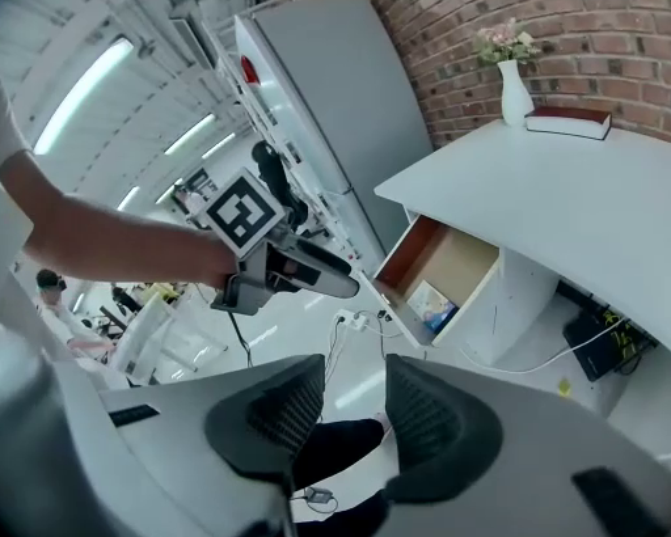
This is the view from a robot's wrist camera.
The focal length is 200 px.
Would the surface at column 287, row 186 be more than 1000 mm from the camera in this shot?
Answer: yes
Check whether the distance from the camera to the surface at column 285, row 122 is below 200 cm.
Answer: yes
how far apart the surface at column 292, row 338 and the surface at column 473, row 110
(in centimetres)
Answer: roughly 175.7 cm
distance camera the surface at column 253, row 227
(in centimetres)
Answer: Looks like 18.8 cm.
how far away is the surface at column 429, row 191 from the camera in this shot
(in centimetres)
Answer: Its depth is about 39.7 cm.
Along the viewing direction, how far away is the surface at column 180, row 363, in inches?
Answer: About 66.1 in.
